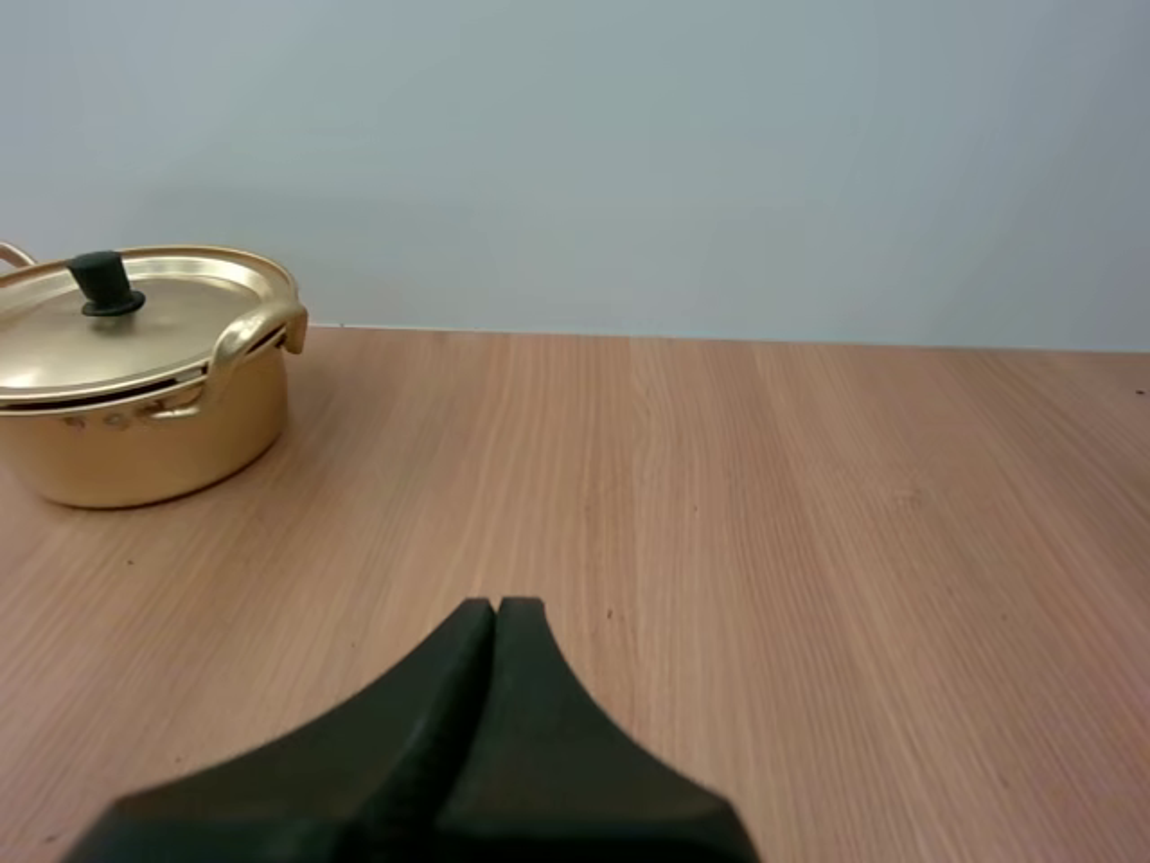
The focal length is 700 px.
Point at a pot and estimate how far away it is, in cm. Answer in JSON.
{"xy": [141, 391], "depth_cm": 29.5}
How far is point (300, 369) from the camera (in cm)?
44.2
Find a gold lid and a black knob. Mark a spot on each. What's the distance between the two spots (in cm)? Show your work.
Gold lid: at (61, 355), depth ~ 30.5 cm
Black knob: at (97, 270), depth ~ 32.2 cm
Difference in the image plane ~ 4.2 cm
Depth difference = 32.2 - 30.5 = 1.7 cm
Distance = sqrt(difference in the image plane**2 + depth difference**2) = sqrt(4.2**2 + 1.7**2) = 4.5 cm
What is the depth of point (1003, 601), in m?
0.292
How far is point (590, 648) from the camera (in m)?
0.270
